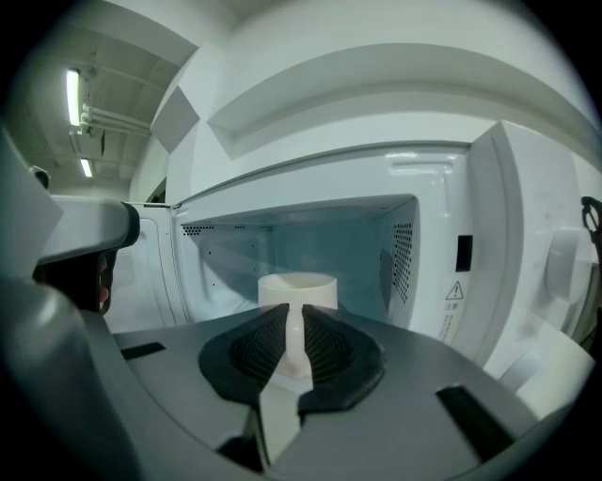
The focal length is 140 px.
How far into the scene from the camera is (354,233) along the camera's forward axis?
33.3 cm

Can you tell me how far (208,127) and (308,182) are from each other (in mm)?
737

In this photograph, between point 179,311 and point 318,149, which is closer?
point 179,311

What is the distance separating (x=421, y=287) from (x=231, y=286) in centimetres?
33.4

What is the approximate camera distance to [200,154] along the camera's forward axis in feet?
1.55

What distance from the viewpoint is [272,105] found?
0.46 m

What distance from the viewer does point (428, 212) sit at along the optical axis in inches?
2.65

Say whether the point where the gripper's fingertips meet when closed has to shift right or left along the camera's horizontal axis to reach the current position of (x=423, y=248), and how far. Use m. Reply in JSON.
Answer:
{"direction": "right", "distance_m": 0.083}

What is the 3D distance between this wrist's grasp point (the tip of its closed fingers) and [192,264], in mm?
197

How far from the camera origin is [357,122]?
37.1cm

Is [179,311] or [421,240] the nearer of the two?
[421,240]

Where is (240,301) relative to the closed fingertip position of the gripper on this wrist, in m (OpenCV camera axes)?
(-0.137, 0.101, 0.199)

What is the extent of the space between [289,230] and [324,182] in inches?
12.72

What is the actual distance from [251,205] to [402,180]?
0.11m

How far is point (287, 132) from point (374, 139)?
12.67 inches

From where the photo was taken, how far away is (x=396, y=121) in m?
0.32

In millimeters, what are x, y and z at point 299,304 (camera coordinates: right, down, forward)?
(-1, 54, 106)

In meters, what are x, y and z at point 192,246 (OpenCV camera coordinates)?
(-0.179, 0.017, 0.201)

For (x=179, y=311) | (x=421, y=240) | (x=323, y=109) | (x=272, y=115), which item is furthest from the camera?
(x=272, y=115)

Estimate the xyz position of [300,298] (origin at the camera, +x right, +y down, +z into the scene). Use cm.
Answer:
(0.0, 4.9, 10.6)

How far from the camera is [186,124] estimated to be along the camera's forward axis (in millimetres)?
460

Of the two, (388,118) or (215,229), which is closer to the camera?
(215,229)

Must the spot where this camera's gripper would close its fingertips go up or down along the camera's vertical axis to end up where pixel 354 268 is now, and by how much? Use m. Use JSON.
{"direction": "down", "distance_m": 0.026}

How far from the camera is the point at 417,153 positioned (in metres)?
0.07

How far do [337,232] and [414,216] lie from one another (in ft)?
0.90

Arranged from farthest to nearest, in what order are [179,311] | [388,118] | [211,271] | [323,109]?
[323,109] > [388,118] > [211,271] > [179,311]

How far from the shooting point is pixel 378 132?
350 mm
